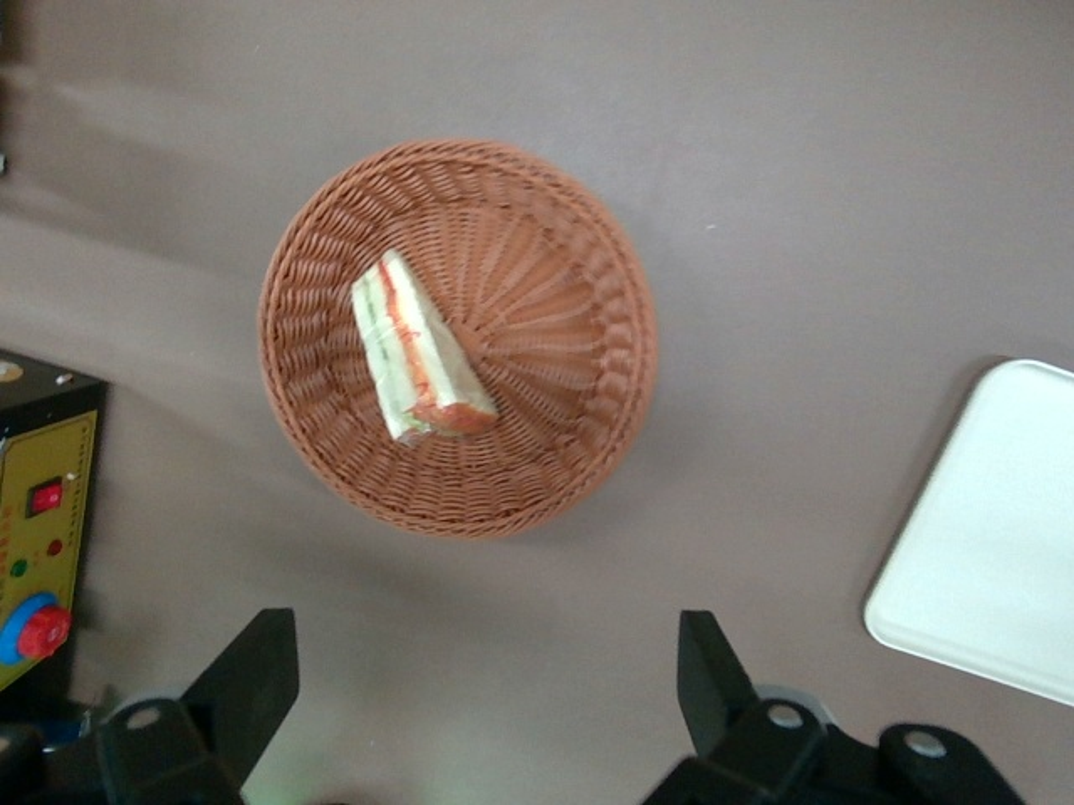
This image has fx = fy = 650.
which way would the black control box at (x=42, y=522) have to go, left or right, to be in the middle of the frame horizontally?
right
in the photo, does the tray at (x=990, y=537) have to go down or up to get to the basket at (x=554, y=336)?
up
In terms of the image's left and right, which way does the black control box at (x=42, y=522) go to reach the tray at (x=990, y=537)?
right
